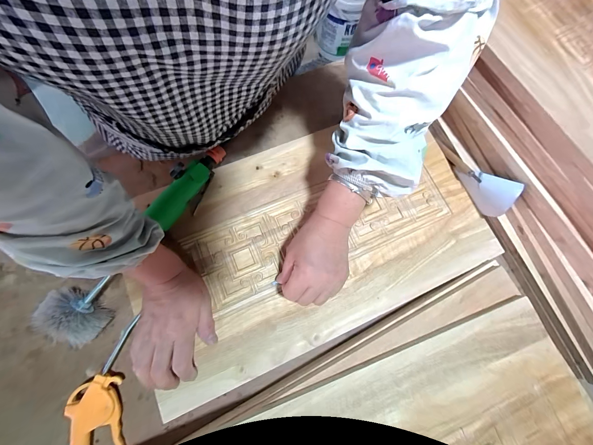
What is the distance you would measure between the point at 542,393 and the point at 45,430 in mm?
652

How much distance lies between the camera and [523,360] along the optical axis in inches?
12.93

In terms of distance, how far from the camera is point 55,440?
333mm

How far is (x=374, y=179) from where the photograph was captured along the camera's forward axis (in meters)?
0.298

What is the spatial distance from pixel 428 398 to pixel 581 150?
37.3 cm

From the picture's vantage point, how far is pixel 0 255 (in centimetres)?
38.1

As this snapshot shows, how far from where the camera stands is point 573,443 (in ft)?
1.012

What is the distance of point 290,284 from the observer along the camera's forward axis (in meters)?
0.320

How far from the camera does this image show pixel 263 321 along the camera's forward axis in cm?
37.0

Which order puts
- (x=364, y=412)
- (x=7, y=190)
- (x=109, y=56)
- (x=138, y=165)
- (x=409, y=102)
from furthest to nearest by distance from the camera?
(x=138, y=165), (x=364, y=412), (x=409, y=102), (x=7, y=190), (x=109, y=56)

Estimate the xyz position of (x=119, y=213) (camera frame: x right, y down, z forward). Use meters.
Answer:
(-0.175, -0.009, 0.247)

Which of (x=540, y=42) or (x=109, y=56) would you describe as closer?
(x=109, y=56)

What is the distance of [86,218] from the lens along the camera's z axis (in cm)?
22.2

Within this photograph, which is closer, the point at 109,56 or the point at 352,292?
the point at 109,56

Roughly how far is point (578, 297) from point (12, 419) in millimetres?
802

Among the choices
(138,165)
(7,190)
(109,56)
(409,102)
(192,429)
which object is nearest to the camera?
(109,56)

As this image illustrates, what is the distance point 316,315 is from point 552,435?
32.3cm

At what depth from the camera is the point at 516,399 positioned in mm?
320

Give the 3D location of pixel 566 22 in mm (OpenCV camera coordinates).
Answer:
(397, -294, 367)

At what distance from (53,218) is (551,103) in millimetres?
570

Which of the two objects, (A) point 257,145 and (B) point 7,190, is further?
(A) point 257,145

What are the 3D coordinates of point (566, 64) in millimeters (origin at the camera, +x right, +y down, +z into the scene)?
(380, -222, 351)

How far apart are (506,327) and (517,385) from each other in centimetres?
7.0
